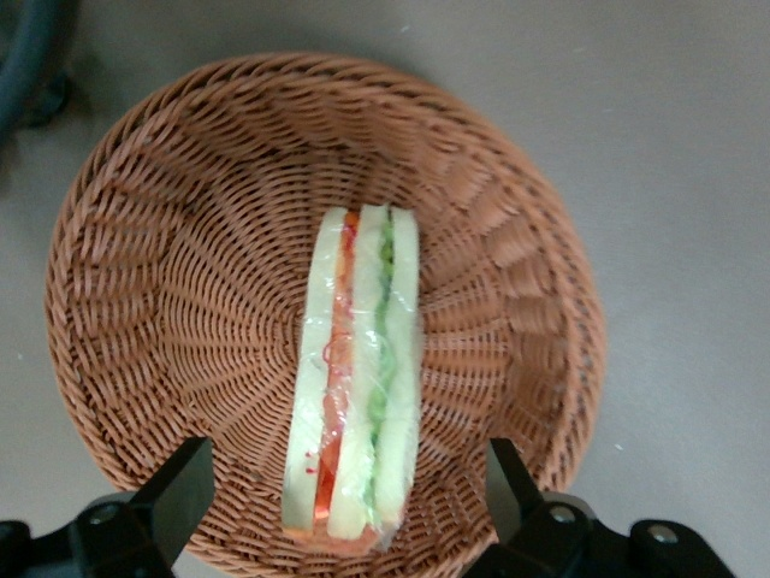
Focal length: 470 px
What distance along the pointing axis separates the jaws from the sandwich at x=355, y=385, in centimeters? 3.4 cm
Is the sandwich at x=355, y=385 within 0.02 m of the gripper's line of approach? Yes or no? Yes
